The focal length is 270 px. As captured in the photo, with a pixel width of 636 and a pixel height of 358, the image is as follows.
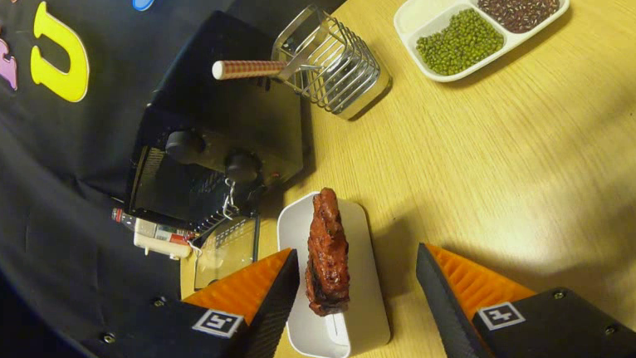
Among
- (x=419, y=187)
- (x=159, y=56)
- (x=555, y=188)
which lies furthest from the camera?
(x=159, y=56)

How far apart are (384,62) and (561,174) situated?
21.7 centimetres

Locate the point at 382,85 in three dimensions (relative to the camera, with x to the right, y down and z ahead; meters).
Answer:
(0.060, -0.100, 0.232)

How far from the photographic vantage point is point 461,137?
6.64 inches

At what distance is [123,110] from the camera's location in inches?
21.22

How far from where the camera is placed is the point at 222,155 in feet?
0.843

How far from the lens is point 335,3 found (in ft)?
1.220

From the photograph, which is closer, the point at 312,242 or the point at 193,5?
the point at 312,242

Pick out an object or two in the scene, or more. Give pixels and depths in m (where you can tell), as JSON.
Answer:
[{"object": "table", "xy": [565, 166], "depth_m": 0.104}, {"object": "rolled stick", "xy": [245, 69], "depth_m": 0.170}, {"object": "oven", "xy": [216, 141], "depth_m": 0.239}, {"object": "wire basket", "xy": [336, 66]}, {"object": "white oblong plate", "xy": [361, 316], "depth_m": 0.157}]

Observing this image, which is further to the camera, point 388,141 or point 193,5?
point 193,5

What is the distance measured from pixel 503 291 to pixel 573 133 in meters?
0.114

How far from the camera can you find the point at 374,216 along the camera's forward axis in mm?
217

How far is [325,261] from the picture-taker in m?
0.123

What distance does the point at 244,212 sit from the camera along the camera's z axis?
34.7 centimetres

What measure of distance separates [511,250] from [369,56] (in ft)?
0.739

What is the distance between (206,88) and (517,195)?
0.914 feet

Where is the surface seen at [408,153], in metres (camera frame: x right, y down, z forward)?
(0.073, -0.023, 0.205)

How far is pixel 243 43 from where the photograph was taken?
0.993 feet
